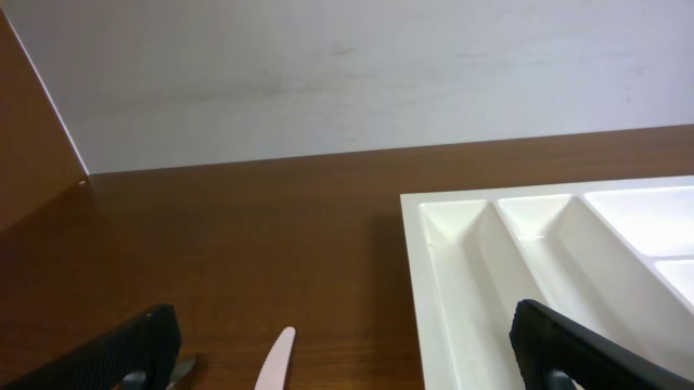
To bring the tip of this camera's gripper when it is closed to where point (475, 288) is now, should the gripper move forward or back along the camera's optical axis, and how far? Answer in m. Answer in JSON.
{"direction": "forward", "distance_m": 0.227}

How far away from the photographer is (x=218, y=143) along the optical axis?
2.040 feet

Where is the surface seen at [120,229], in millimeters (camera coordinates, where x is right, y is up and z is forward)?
(-312, -45, 479)

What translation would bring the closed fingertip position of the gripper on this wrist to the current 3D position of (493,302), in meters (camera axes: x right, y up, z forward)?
(0.128, -0.060, 0.211)

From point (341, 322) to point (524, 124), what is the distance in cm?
47.4

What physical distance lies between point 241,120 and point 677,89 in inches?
27.74

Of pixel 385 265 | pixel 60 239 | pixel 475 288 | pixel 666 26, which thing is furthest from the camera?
pixel 666 26

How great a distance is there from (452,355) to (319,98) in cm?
44.0

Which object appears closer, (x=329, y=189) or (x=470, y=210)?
(x=470, y=210)

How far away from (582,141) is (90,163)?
2.812 feet

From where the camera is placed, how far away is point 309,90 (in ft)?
1.884

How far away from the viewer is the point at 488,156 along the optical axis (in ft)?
1.797

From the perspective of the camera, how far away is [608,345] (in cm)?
6.7

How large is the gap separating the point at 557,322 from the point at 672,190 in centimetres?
38.0

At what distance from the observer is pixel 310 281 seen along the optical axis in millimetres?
352

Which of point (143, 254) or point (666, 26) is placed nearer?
point (143, 254)

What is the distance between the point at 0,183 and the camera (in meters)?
0.512

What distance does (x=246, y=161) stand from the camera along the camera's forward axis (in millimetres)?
636

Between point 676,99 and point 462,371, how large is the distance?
1.978 feet

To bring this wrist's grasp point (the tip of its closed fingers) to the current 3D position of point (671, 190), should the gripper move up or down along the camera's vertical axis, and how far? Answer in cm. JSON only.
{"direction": "up", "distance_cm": 4.0}

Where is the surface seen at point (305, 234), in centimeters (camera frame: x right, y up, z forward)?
(-5.2, -4.6, 42.2)

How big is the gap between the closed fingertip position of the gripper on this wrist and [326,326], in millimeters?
221

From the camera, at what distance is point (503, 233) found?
0.329 metres

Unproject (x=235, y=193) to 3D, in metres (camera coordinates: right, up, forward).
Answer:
(-0.171, 0.004, 0.533)

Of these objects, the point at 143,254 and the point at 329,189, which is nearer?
the point at 143,254

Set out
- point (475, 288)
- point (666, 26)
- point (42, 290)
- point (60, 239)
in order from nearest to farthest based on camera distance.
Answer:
point (475, 288) < point (42, 290) < point (60, 239) < point (666, 26)

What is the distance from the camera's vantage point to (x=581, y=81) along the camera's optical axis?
0.552 metres
